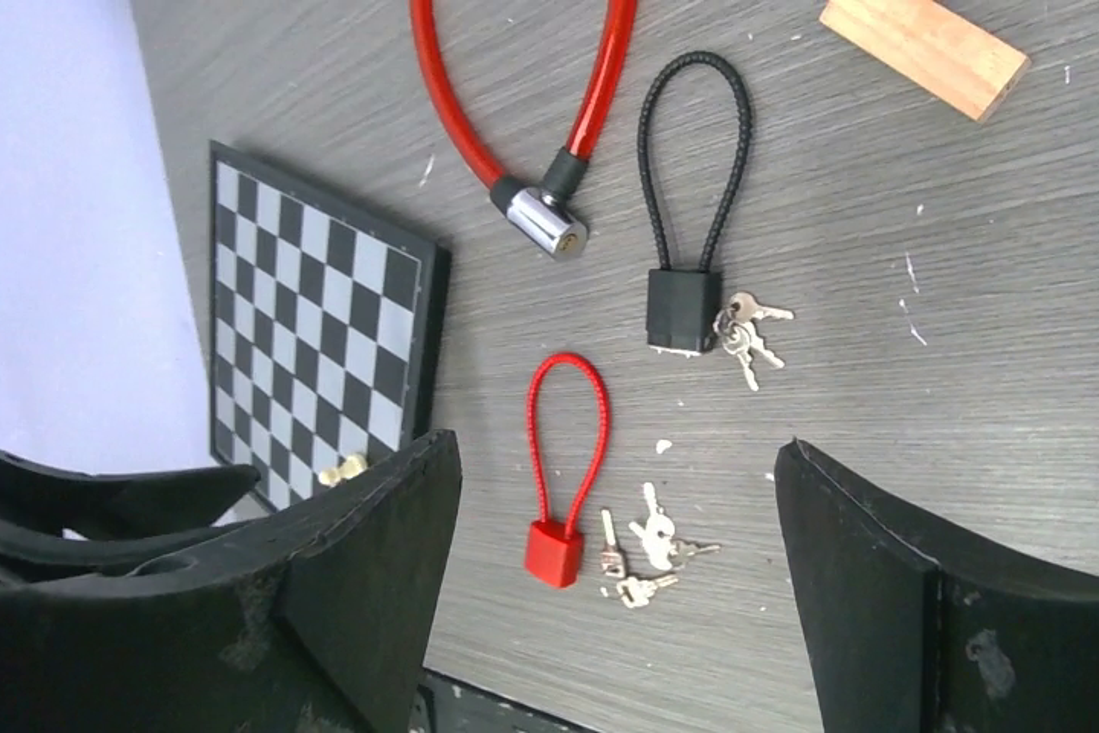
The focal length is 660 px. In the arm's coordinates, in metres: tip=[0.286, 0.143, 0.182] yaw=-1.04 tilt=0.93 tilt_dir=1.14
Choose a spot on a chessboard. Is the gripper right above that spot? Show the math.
Chessboard: at (328, 283)
Where the gripper would land: (865, 356)
Offset right in the image ≈ -0.387 m
Offset up in the image ≈ 0.023 m
Image right, in the arm's axes = (cos(yaw), sin(yaw)) = (cos(-1.04), sin(-1.04)) = (0.506, -0.862)
Image up, in the arm's axes = (-sin(yaw), cos(yaw)) = (0.862, 0.506)
Move = offset right × image right + offset up × image up = -0.387 × (0.506, -0.862) + 0.023 × (0.862, 0.506) = (-0.176, 0.345) m
Target = tip + move = (0.286, 0.143) + (-0.176, 0.345) = (0.110, 0.488) m
Distance to move = √((-0.176)² + 0.345²) = 0.387 m
Lined up (within 0.02 m)? 0.387 ≥ 0.02, so no
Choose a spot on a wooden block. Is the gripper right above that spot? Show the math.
Wooden block: at (966, 69)
Where the gripper would land: (865, 356)
Offset right in the image ≈ 0.035 m
Offset up in the image ≈ 0.107 m
Image right, in the arm's axes = (cos(yaw), sin(yaw)) = (cos(-1.04), sin(-1.04)) = (0.506, -0.862)
Image up, in the arm's axes = (-sin(yaw), cos(yaw)) = (0.862, 0.506)
Move = offset right × image right + offset up × image up = 0.035 × (0.506, -0.862) + 0.107 × (0.862, 0.506) = (0.110, 0.024) m
Target = tip + move = (0.286, 0.143) + (0.110, 0.024) = (0.396, 0.167) m
Distance to move = √(0.110² + 0.024²) = 0.113 m
Lined up (within 0.02 m)? 0.113 ≥ 0.02, so no
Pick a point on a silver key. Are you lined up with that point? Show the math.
Silver key: at (611, 558)
Where the gripper would land: (865, 356)
Offset right in the image ≈ -0.140 m
Offset up in the image ≈ -0.132 m
Image right, in the arm's axes = (cos(yaw), sin(yaw)) = (cos(-1.04), sin(-1.04)) = (0.506, -0.862)
Image up, in the arm's axes = (-sin(yaw), cos(yaw)) = (0.862, 0.506)
Move = offset right × image right + offset up × image up = -0.140 × (0.506, -0.862) + (-0.132) × (0.862, 0.506) = (-0.185, 0.054) m
Target = tip + move = (0.286, 0.143) + (-0.185, 0.054) = (0.101, 0.197) m
Distance to move = √((-0.185)² + 0.054²) = 0.193 m
Lined up (within 0.02 m)? 0.193 ≥ 0.02, so no
